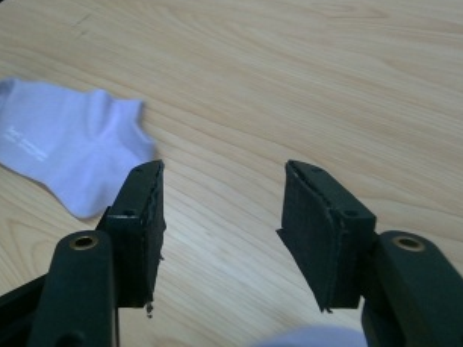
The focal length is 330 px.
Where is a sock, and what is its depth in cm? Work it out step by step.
Location: (58, 138)
Edge pixels: (30, 178), (91, 91)
Size in the image = sqrt((91 - 30)^2 + (178 - 91)^2) = 106 px
Physical size: about 8.0 cm
Distance from the camera = focal length * physical size / size in the image = 330 * 8.0 / 106 = 24.9 cm
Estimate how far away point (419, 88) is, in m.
0.208
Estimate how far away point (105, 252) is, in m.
0.065
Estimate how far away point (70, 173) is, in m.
0.217
